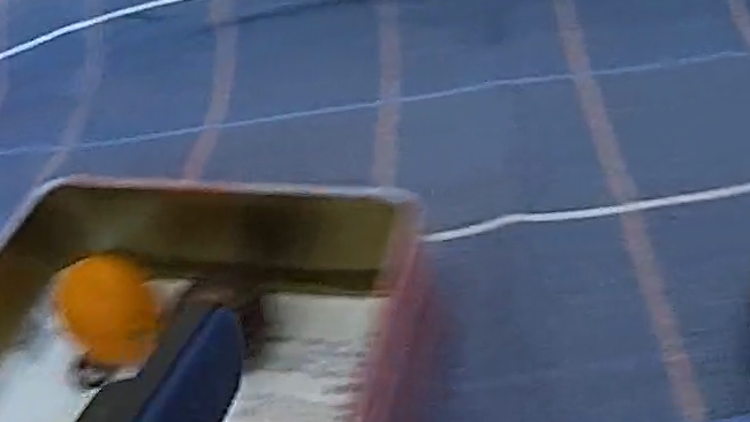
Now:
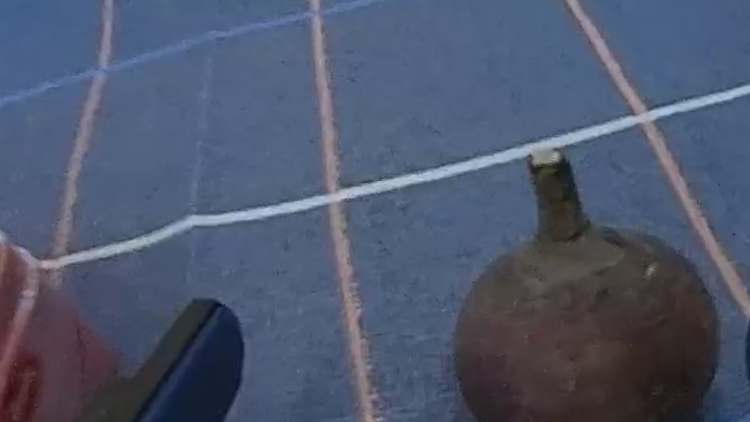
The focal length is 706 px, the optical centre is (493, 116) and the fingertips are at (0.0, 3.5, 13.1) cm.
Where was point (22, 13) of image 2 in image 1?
[297, 46]
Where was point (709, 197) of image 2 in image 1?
out of view
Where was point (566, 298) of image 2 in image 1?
out of view
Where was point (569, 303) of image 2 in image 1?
out of view
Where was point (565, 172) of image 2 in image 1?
out of view
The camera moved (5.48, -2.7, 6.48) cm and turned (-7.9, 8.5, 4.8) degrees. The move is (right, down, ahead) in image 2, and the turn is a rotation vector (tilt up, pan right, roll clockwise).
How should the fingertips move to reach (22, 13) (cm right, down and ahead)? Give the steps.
Match in image 1: (297, 46)
Lens distortion: too large to triangulate
Depth ≈ 25.8 cm
Right of the camera ≈ -20.8 cm
Down from the camera ≈ -4.5 cm
From the fingertips = (right, down, depth) − fingertips = (-20.8, -4.5, 25.8) − (0.0, 3.5, 13.1) = (-20.8, -8.0, 12.7) cm
If I closed now, would that point be between the fingertips? no
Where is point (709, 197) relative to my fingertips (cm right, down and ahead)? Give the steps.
Match in image 1: out of view, so can't triangulate
Depth ≈ 17.6 cm
Right of the camera ≈ 5.6 cm
Down from the camera ≈ 2.1 cm
From the fingertips = (right, down, depth) − fingertips = (5.6, 2.1, 17.6) − (0.0, 3.5, 13.1) = (5.6, -1.4, 4.5) cm
If I closed now, would that point be between the fingertips? no
